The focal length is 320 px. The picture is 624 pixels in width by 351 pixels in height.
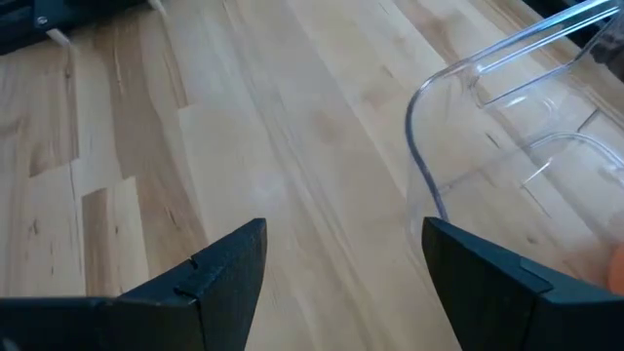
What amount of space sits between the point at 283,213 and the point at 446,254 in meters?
0.144

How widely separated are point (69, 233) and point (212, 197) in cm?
11.1

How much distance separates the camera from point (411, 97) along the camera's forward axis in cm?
24.8

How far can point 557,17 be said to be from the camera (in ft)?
0.838

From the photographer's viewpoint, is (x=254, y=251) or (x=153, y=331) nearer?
(x=153, y=331)

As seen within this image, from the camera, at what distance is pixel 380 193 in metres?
0.217

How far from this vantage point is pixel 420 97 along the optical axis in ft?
0.808

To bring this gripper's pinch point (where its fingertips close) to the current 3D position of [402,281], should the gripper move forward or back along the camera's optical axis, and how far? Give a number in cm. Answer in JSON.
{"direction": "forward", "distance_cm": 8.1}

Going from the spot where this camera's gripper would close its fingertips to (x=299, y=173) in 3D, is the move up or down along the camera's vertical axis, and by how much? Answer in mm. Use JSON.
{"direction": "up", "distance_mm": 21}

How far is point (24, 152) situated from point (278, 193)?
0.237 meters

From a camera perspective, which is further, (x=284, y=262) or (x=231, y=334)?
(x=284, y=262)

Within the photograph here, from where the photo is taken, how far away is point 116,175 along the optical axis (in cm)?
25.1

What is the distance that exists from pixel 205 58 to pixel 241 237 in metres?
0.261

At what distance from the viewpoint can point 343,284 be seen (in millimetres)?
194

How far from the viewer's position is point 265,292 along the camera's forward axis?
197mm

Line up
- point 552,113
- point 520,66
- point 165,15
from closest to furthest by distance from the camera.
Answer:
point 552,113
point 520,66
point 165,15

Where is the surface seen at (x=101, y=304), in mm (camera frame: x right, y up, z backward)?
(-25, -15, -36)

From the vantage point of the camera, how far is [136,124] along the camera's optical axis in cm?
27.3

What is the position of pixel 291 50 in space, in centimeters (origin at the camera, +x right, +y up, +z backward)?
(-2.5, 11.5, -28.9)

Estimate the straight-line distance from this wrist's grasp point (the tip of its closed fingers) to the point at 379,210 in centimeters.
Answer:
10.7

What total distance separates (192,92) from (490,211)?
255 mm

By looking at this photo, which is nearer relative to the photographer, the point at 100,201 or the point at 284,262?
the point at 284,262

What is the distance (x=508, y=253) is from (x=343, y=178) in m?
0.151

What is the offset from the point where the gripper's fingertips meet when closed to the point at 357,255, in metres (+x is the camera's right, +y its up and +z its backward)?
(0.014, -0.032, -0.091)

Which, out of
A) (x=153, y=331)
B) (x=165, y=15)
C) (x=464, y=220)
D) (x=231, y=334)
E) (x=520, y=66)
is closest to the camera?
(x=153, y=331)

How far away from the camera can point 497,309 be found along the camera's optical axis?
68 mm

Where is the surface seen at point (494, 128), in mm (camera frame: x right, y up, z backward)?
(127, 35, -227)
